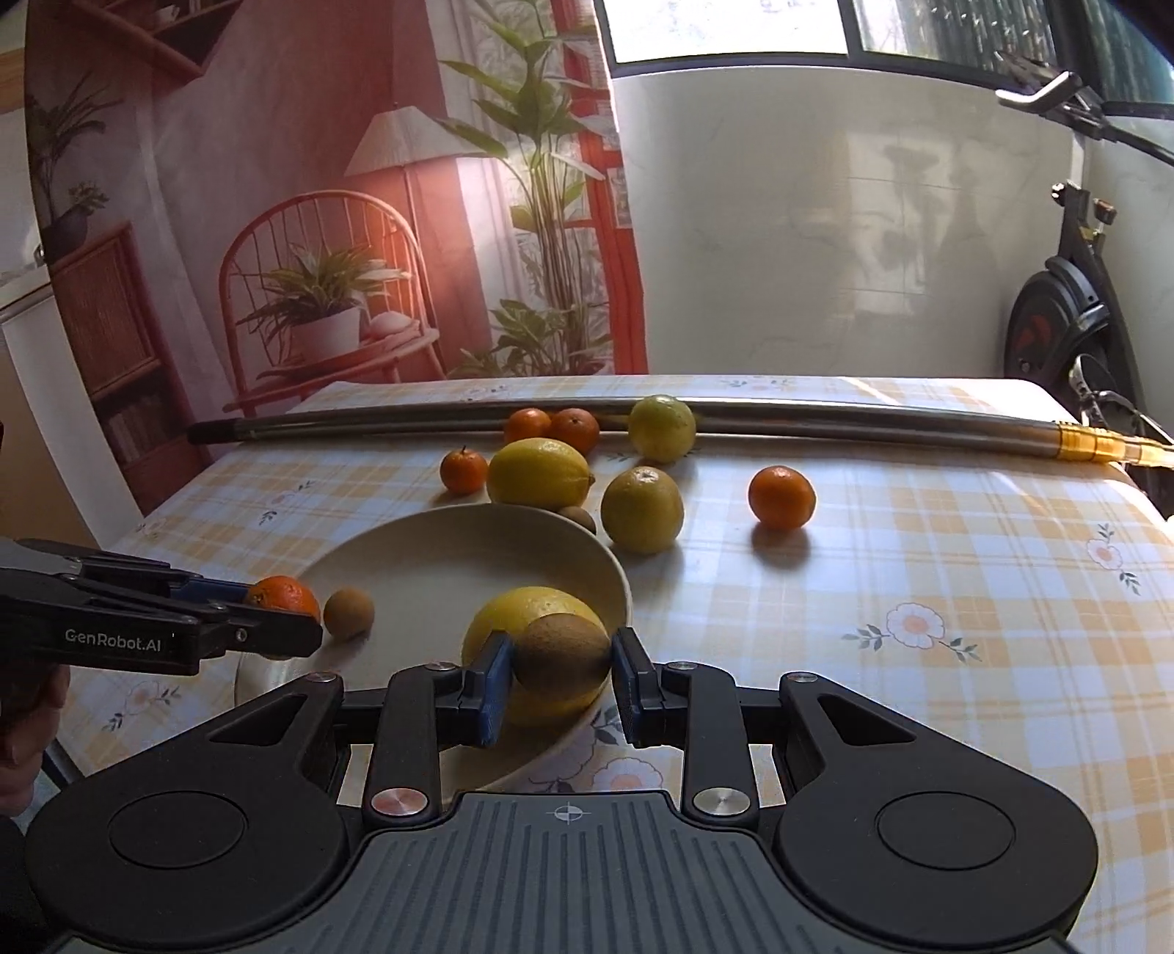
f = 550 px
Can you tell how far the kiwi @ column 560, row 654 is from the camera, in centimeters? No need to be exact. around 13 cm
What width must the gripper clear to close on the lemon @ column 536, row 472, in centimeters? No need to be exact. around 4 cm
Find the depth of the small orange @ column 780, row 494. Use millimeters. around 288 mm
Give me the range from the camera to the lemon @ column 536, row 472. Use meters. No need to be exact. around 0.32 m
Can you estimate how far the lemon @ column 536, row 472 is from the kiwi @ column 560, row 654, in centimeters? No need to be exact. around 19 cm
